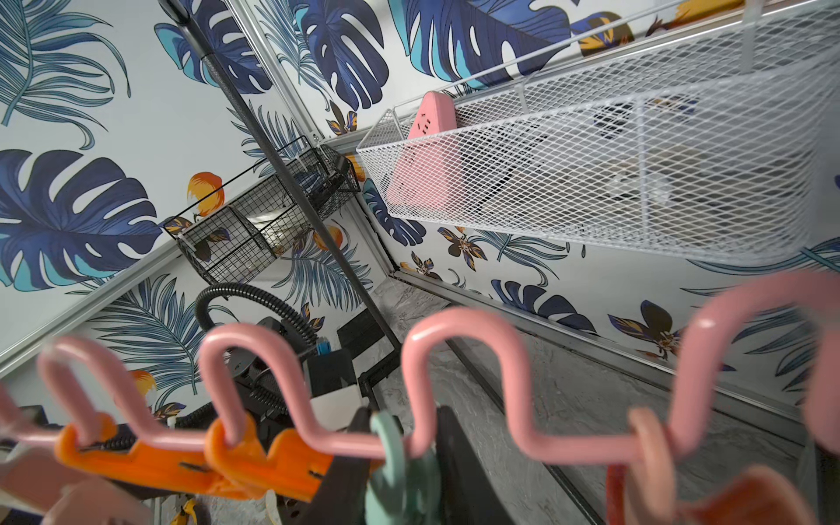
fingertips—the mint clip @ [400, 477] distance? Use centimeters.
around 2.6 centimeters
